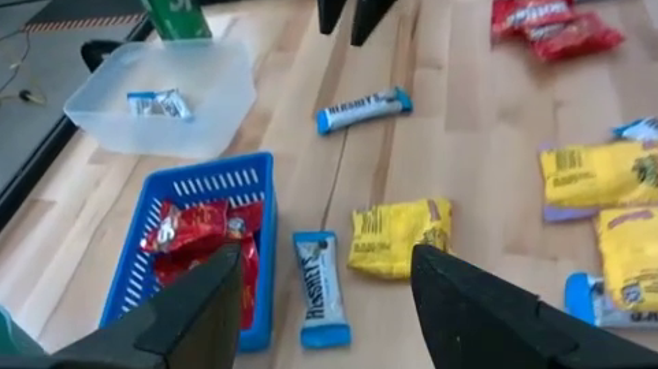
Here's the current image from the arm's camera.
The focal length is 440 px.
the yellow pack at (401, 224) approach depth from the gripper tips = 7.7 in.
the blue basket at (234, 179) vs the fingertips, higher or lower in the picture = Higher.
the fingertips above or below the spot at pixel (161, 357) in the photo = Above.
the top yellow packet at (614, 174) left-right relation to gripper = Right.
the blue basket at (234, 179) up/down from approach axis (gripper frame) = Down by 2.6 in.
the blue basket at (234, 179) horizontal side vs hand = Left.
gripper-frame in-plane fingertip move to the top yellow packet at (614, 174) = Right by 8.1 in / down by 1.4 in.
